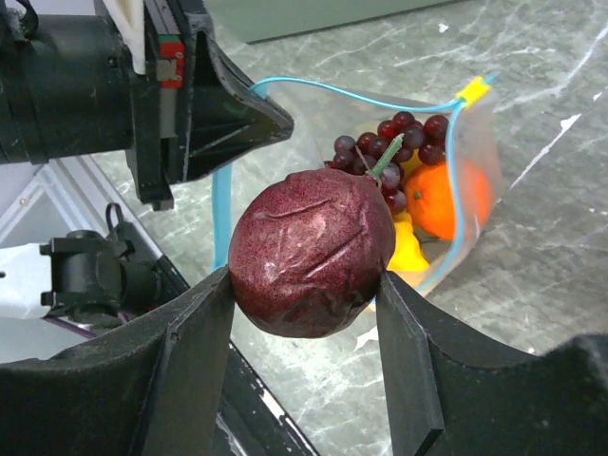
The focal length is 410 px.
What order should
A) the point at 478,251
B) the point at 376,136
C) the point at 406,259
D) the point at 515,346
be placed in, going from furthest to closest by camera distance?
the point at 478,251 → the point at 515,346 → the point at 376,136 → the point at 406,259

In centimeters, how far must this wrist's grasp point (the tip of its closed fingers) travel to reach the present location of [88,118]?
10.9

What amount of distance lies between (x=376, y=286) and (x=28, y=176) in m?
0.70

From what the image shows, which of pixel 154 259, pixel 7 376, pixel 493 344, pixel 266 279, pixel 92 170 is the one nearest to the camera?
pixel 7 376

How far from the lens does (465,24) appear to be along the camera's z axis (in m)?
0.46

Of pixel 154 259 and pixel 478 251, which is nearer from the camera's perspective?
pixel 478 251

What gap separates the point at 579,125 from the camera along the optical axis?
1.292ft

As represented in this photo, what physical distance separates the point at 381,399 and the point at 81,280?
31.7cm

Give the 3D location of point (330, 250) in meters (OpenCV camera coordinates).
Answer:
(0.008, 0.007, 0.128)

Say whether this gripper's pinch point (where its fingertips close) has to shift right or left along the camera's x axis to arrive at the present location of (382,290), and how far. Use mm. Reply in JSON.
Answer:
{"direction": "right", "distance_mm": 23}

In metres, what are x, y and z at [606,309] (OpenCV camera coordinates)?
(0.273, 0.073, 0.355)

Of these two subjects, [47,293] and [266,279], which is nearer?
[266,279]

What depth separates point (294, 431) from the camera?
1.432ft

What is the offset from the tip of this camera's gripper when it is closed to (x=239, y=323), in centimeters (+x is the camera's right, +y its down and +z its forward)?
(-7.6, 9.3, 33.6)

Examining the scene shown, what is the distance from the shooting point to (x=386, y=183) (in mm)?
324

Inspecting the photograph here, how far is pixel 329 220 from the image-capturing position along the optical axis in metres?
0.13

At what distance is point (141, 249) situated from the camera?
554mm

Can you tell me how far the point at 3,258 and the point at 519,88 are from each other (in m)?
0.53

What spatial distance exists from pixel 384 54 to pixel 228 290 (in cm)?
43.7

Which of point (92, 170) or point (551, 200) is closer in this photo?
point (551, 200)

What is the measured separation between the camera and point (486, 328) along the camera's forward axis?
15.30 inches

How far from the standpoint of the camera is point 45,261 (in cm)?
39.3

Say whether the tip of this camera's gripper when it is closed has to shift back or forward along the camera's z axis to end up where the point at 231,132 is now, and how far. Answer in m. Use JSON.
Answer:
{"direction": "forward", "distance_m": 0.080}

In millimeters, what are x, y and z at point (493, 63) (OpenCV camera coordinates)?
(207, -180, 437)

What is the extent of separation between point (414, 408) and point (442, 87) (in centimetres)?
43.5

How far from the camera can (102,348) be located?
0.08 m

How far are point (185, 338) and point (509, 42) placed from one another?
48.1 cm
